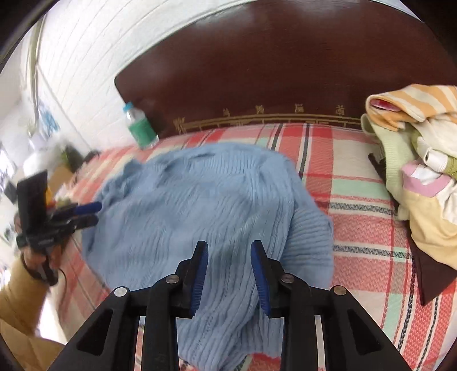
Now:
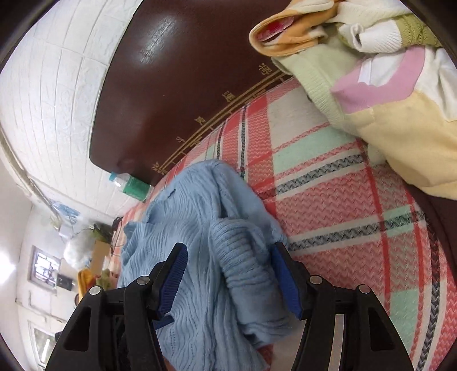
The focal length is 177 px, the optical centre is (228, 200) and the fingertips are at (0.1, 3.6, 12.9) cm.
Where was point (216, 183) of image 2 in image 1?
[283, 175]
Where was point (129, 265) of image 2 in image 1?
[125, 209]
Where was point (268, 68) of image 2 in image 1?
[343, 111]
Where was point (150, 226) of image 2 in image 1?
[164, 178]
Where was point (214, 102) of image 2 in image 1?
[282, 105]
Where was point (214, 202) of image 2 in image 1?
[280, 189]
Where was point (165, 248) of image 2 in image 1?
[192, 208]
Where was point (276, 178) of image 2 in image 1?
[332, 196]
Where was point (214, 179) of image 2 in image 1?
[281, 170]
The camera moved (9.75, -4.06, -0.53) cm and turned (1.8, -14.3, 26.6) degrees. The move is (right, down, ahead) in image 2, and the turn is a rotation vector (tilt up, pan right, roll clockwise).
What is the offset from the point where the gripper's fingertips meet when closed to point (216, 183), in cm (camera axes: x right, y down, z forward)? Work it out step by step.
Same point in image 1: (283, 175)
Lens distortion: small
Without the rotation = (283, 175) rotated by (-1.8, 14.3, -26.6) degrees = (316, 143)
Shift in x = 316 − 216 = 100 px
Pixels from centre = 316 − 228 = 88 px
Depth = (focal length × move right − pixels from centre × move ahead) / shift = (177 × 9.75 − 88 × (-0.53)) / 100 = (1725.75 − (-46.64)) / 100 = 1772.39 / 100 = 17.7 cm
Right of the camera = (x − centre x) × depth / focal length = (216 − 228) × 17.7 / 177 = -1.2 cm
Down from the camera = (y − centre y) × depth / focal length = (183 − 200) × 17.7 / 177 = -1.7 cm
From the fingertips = (right, down, depth) − fingertips = (-1.2, -1.7, 17.7) − (0.1, 3.6, 12.9) = (-1.3, -5.3, 4.8) cm
If I closed now, would that point be between the fingertips? no
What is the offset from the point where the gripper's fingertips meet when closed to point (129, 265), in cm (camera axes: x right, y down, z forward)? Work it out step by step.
Same point in image 1: (125, 209)
Lens distortion: too large to triangulate
Depth by eye ≈ 24.1 cm
Right of the camera ≈ -16.2 cm
Down from the camera ≈ 10.7 cm
From the fingertips = (right, down, depth) − fingertips = (-16.2, 10.7, 24.1) − (0.1, 3.6, 12.9) = (-16.3, 7.1, 11.2) cm
If I closed now, would that point be between the fingertips? no
